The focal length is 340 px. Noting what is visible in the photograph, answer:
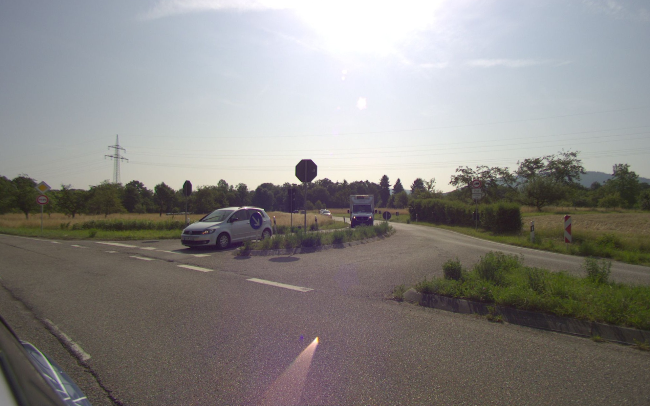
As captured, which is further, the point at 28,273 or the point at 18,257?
the point at 18,257

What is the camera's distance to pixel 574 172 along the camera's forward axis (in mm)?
62525

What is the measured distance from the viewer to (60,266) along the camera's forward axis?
9033 mm

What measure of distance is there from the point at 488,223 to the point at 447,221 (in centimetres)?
970

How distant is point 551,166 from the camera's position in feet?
206

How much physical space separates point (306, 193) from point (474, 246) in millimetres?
7286

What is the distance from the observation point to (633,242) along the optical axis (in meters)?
12.9

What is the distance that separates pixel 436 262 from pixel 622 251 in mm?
6821

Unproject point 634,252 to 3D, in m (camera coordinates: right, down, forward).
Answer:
(11.36, 1.77, 12.21)

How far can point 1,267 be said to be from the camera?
8952 millimetres

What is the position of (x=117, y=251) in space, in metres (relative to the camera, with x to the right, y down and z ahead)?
(-7.34, 1.76, 12.29)

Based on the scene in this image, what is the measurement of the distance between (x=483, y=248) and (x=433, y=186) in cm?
5361

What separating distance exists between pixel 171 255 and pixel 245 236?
328 centimetres

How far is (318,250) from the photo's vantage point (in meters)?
12.0

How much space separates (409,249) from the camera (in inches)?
495

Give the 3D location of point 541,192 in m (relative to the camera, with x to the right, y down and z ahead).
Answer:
(30.16, -1.22, 45.89)

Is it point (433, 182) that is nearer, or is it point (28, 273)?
point (28, 273)

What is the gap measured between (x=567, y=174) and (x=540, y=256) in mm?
62489

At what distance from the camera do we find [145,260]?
33.3 feet

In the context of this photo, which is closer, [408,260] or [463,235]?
[408,260]

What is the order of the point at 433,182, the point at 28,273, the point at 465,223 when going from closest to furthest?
1. the point at 28,273
2. the point at 465,223
3. the point at 433,182

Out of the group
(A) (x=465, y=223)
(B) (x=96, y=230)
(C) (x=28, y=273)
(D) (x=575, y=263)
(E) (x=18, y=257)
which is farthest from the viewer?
(A) (x=465, y=223)

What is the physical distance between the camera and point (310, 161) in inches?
528
